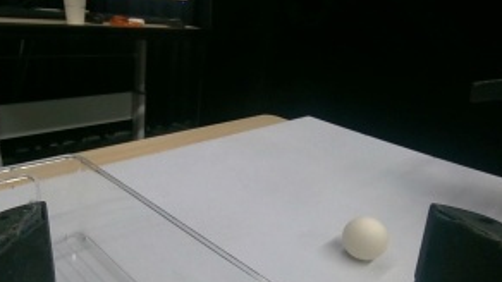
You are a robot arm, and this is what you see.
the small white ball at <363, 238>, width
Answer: Approximately 3.9 centimetres.
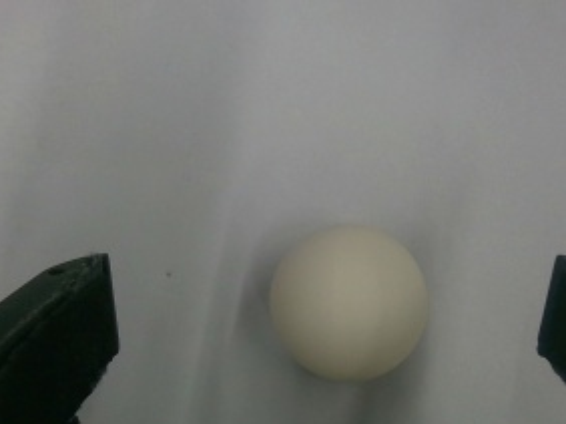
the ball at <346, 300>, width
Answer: Approximately 4.0 centimetres.
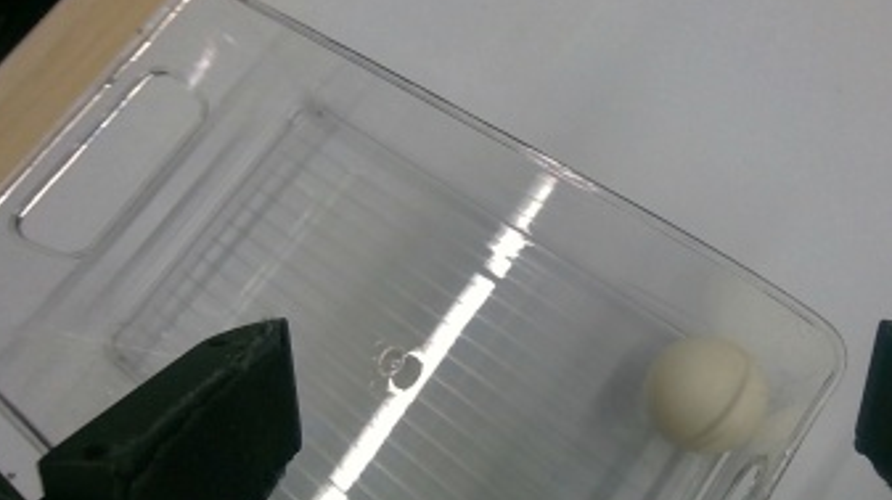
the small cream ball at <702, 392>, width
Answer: Approximately 3.7 centimetres.
